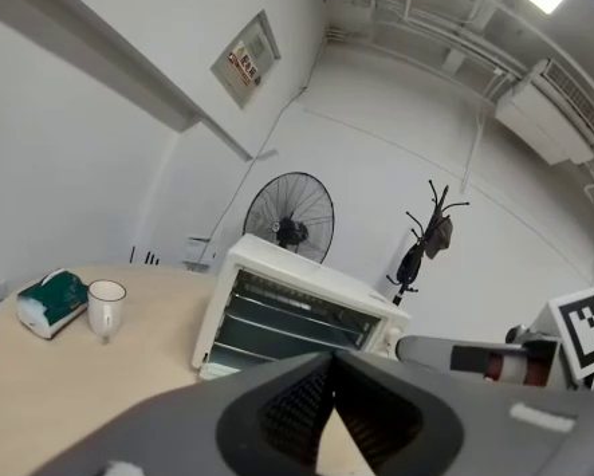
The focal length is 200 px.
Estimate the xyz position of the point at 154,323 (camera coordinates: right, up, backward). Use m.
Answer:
(-0.347, -0.196, -0.419)

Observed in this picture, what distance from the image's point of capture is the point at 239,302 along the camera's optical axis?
378 mm

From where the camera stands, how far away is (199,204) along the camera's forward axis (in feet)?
4.764

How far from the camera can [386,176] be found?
1.547 metres

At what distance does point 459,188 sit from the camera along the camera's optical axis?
1412 millimetres

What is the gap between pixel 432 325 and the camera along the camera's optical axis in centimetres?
141.3

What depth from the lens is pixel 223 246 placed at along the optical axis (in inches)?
69.14

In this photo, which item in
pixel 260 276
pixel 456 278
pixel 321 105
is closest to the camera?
pixel 260 276

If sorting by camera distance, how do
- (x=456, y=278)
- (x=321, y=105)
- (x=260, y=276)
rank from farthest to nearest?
(x=321, y=105) > (x=456, y=278) > (x=260, y=276)

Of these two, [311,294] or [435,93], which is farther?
[435,93]

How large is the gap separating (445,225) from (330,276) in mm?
922

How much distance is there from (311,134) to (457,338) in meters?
2.266

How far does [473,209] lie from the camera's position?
4.516ft

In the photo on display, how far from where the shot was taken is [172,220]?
1.305 m

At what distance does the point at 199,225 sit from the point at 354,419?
65.56 inches

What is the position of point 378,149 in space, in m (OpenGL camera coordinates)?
(0.671, 0.764, -1.570)

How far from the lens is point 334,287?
1.277 feet

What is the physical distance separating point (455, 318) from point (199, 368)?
6.364 ft

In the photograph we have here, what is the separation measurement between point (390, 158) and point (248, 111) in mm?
1169

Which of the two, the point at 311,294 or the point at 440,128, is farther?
the point at 440,128

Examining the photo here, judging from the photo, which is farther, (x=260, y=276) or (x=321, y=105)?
(x=321, y=105)

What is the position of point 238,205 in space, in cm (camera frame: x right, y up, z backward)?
(-51.4, 28.2, -175.9)

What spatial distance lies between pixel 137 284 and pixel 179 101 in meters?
1.020
